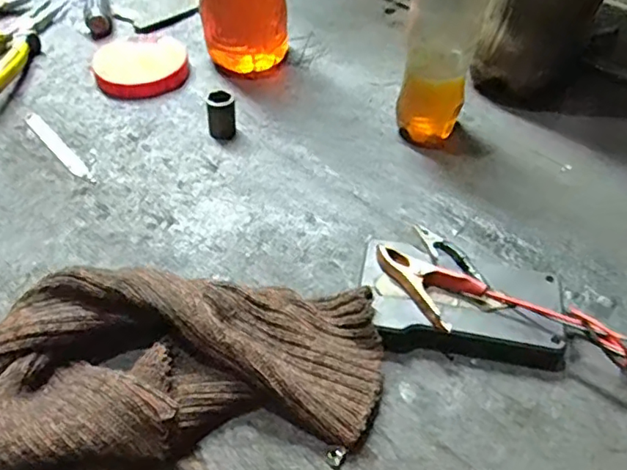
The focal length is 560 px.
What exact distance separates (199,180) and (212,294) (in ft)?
0.442

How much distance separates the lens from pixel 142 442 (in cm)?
26.9

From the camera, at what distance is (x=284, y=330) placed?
32.5 cm

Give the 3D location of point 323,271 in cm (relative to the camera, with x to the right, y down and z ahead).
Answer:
(0.6, 2.5, 37.9)

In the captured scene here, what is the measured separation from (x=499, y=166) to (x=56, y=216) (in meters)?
0.349

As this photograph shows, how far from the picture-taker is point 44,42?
0.570 metres

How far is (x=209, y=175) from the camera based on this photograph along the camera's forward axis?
0.442 metres

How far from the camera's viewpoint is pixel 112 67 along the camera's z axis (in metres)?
0.508

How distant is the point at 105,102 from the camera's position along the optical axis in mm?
508

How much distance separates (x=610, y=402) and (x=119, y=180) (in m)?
0.367

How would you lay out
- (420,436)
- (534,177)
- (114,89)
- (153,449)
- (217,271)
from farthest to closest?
(114,89)
(534,177)
(217,271)
(420,436)
(153,449)

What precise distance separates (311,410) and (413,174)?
0.221m

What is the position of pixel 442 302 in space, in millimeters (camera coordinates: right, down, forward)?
(75, 40, 337)

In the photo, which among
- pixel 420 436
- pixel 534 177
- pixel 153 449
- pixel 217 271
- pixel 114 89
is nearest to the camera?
pixel 153 449

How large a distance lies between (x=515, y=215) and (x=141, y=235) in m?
0.273

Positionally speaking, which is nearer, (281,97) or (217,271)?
(217,271)

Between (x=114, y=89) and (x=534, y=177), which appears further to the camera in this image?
(x=114, y=89)

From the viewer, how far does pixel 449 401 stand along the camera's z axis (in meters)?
0.319

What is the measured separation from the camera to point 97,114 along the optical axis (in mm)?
498

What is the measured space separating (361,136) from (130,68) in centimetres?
22.2

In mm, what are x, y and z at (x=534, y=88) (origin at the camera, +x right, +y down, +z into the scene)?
(185, -124, 492)

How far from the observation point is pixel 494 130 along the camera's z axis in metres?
0.483

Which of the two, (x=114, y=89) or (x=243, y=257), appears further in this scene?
(x=114, y=89)
